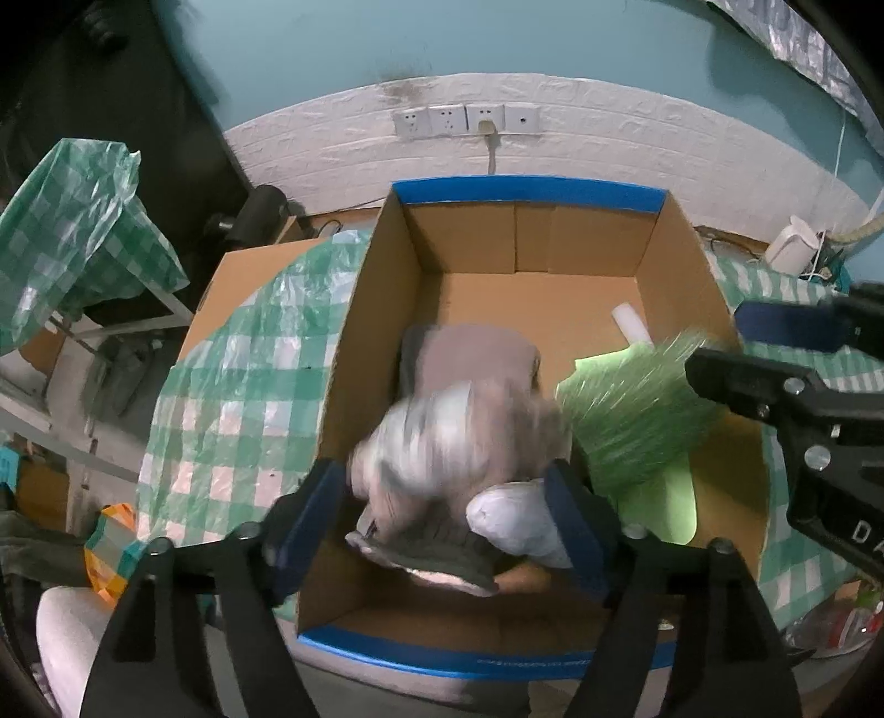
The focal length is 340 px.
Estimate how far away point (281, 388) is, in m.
0.305
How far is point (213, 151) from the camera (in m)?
0.614
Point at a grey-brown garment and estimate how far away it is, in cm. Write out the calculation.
Pixel: (440, 357)
Endpoints: (401, 361), (539, 357)
Apparent size = √((539 - 401)² + (361 - 357)²) = 138 px
True size ≈ 10.6 cm
Distance from the camera = focal length × true size / apparent size = 340 × 10.6 / 138 = 26.1 cm
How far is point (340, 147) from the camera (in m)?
0.707
